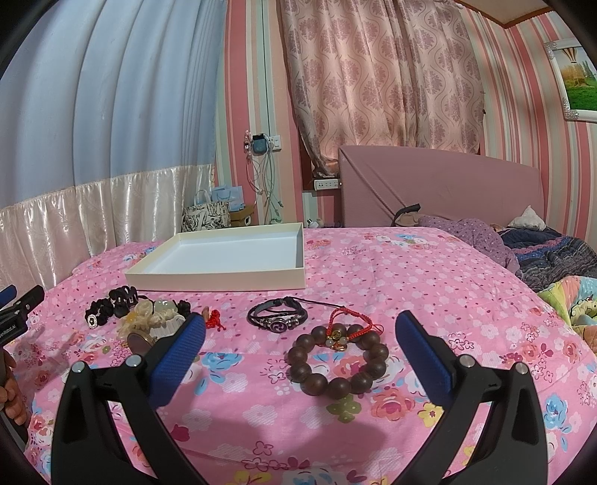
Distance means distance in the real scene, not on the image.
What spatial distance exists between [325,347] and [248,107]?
1.439 m

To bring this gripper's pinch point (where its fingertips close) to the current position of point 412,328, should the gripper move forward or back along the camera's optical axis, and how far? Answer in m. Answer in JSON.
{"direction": "back", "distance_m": 0.042}

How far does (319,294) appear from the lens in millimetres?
317

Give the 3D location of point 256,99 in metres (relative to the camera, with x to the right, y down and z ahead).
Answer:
(-0.267, -0.903, 1.210)

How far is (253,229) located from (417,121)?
4.309ft

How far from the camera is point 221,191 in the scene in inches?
52.54

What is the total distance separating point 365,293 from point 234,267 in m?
0.237

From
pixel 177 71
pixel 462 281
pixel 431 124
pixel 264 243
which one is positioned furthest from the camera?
pixel 431 124

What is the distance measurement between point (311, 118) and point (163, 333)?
4.258ft

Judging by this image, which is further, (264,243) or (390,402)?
(264,243)

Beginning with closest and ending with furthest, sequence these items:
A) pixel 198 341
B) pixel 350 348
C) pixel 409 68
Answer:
pixel 198 341 < pixel 350 348 < pixel 409 68

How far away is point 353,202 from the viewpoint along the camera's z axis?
1272mm

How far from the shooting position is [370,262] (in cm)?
38.4

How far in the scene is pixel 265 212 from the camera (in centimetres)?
144.7

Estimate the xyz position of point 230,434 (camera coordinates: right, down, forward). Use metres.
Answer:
(-0.052, 0.144, 0.124)

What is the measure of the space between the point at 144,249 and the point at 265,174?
984mm

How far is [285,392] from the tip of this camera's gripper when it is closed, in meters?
0.099

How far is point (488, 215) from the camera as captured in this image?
4.029ft

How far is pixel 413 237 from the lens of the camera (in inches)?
19.23

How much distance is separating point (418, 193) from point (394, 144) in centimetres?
34.7

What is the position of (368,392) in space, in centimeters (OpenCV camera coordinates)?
(5.8, 12.4, 15.7)

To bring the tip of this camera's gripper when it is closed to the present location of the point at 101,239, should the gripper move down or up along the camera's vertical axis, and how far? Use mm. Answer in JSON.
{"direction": "up", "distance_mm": 54}

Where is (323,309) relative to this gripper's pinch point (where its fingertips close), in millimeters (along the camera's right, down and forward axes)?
(30, 45, 153)

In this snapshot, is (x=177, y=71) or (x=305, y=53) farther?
(x=305, y=53)

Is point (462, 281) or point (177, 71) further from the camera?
point (177, 71)

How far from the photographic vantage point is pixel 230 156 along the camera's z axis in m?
1.346

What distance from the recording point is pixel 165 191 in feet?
2.691
